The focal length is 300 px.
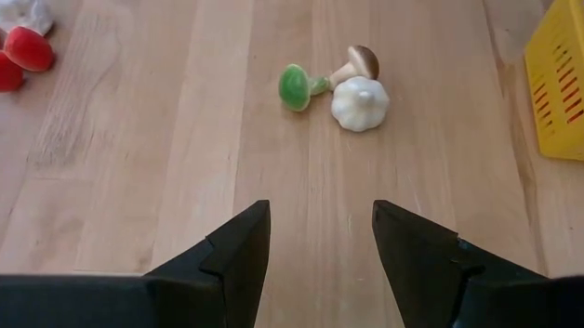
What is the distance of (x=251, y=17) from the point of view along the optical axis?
0.24m

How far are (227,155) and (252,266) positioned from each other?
13.4 cm

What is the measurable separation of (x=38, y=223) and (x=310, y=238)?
17.2cm

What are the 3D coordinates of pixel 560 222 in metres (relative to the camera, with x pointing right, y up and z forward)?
(0.169, -0.037, 0.186)

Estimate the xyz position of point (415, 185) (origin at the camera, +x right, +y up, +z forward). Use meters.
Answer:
(0.080, -0.014, 0.195)

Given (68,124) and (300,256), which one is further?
(68,124)

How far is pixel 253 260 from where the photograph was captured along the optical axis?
0.08m

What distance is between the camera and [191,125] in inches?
8.31

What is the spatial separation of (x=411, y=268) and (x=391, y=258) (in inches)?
0.50

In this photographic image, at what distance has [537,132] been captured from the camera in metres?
0.20

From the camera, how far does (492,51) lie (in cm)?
22.9

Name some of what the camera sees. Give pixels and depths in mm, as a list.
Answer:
- white garlic bulb (360, 103): 188 mm
- small mushroom (356, 63): 200 mm

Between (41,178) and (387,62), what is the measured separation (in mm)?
255

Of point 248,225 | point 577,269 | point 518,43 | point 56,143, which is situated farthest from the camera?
point 518,43

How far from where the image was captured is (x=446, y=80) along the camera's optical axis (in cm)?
22.1

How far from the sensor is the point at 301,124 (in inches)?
8.28

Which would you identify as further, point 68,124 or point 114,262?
point 68,124

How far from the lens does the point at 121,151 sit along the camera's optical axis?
0.674 ft
